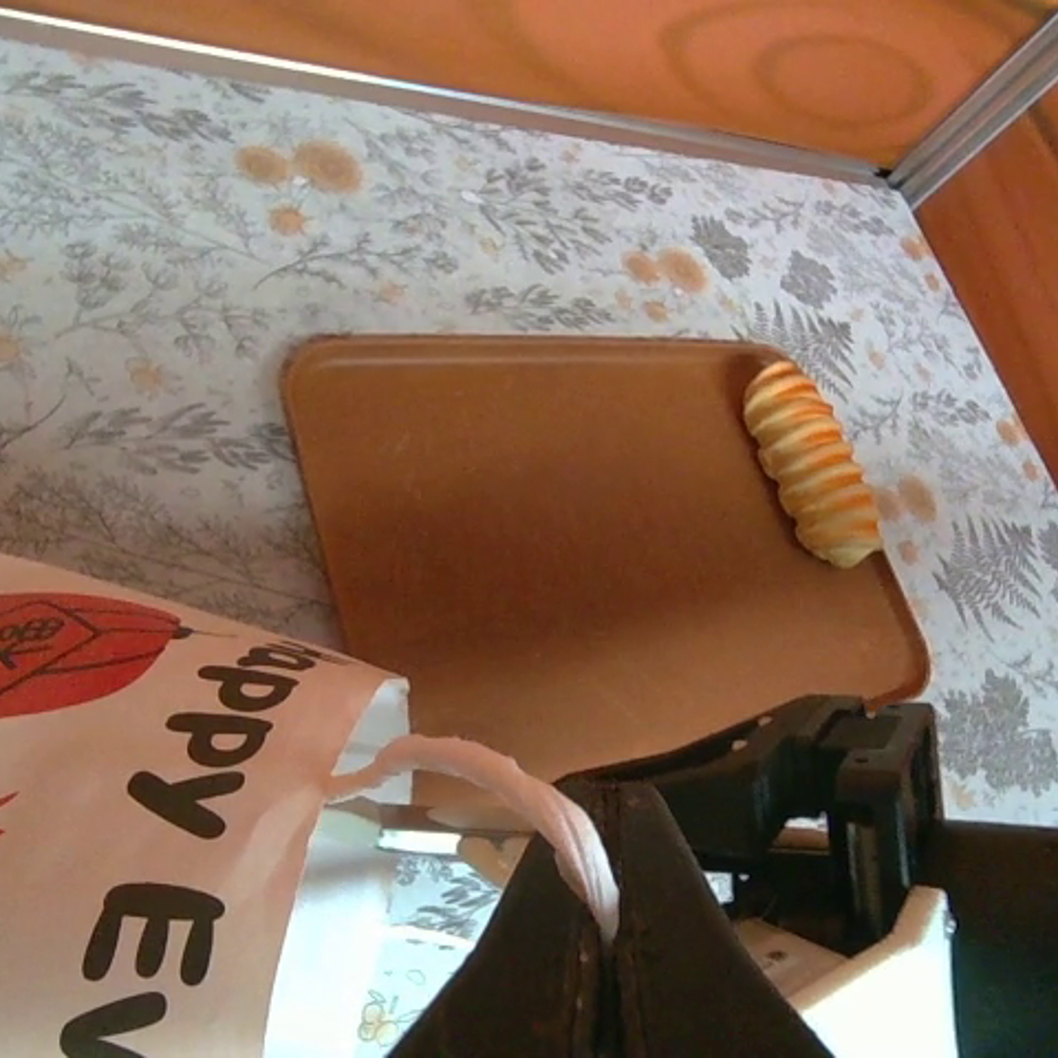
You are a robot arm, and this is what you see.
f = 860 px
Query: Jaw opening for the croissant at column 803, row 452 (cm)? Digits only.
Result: 5.4
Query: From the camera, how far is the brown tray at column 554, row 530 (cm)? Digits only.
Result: 47.9
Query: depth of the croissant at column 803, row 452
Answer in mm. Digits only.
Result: 560
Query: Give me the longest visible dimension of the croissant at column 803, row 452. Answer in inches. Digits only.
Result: 5.5
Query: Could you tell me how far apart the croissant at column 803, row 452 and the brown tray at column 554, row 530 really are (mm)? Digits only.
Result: 185
